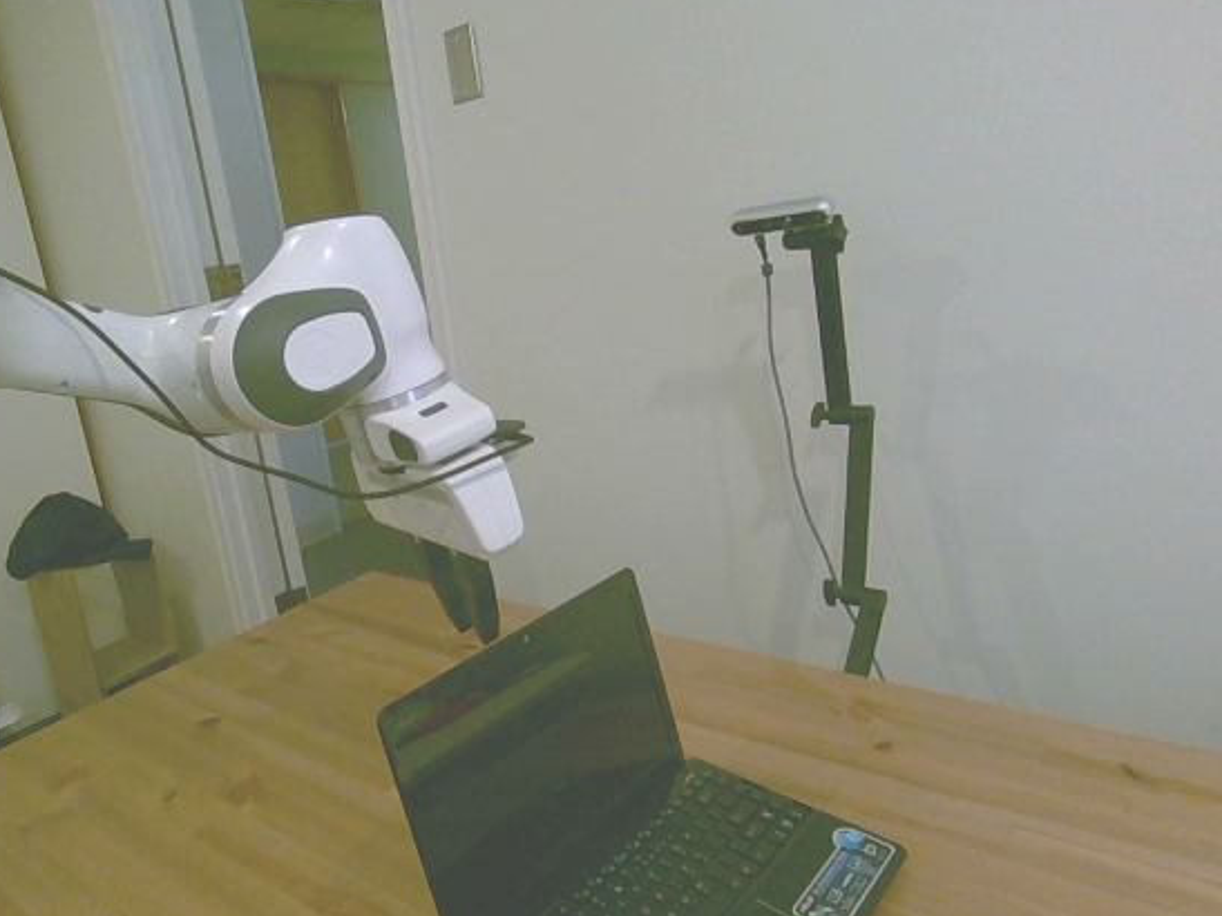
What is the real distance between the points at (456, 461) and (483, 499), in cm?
3.2
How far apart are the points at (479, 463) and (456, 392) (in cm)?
6.9
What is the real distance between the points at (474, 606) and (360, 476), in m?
0.156
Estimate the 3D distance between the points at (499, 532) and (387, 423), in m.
0.111
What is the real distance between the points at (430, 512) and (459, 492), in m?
0.072
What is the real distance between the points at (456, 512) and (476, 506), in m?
0.026
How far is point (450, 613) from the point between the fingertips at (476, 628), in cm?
2.7
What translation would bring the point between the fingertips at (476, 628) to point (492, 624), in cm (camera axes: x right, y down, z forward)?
1.4, -0.9, -2.8
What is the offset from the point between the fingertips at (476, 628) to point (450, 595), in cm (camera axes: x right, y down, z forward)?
-2.3, -2.7, 0.5
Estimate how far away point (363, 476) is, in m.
0.750
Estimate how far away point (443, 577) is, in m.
0.735
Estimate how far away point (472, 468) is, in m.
0.609
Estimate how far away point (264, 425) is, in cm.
56.8
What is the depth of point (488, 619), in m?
0.703
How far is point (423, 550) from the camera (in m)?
0.730
